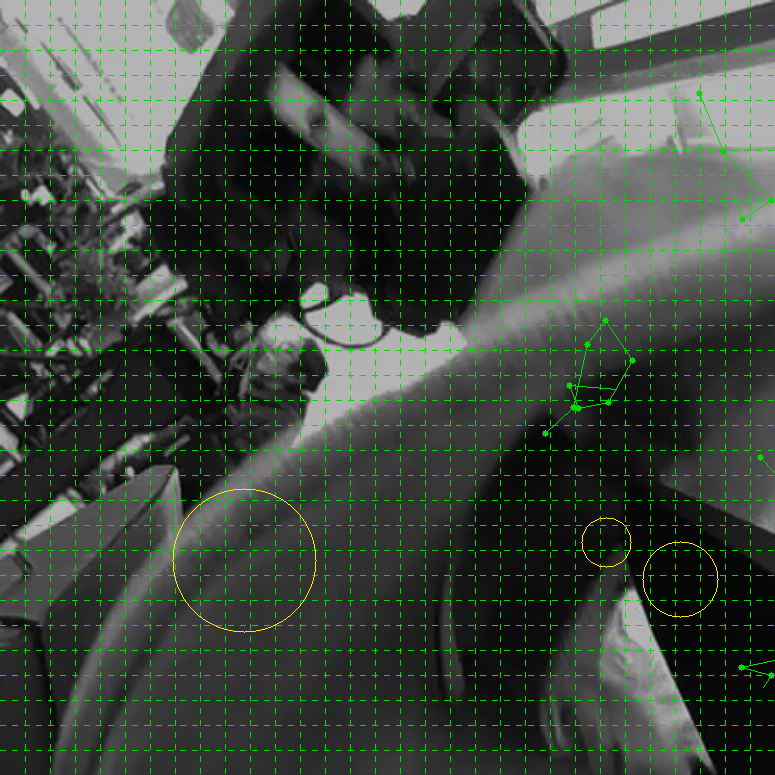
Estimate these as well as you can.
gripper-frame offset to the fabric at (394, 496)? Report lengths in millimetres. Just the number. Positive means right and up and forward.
(-8, 18, -27)
